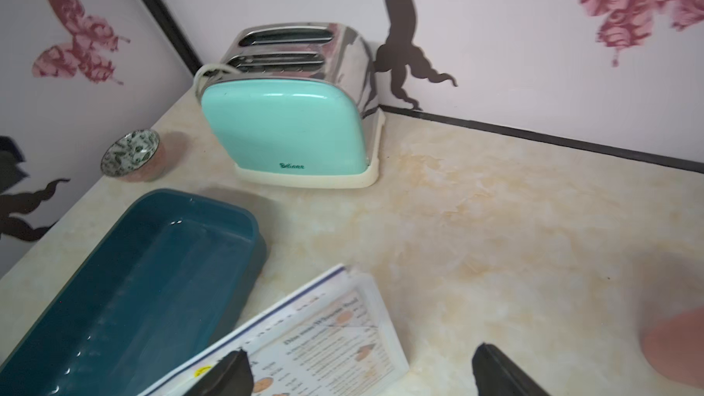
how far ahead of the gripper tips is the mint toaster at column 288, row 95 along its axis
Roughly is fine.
31cm
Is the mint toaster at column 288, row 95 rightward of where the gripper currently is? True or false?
False
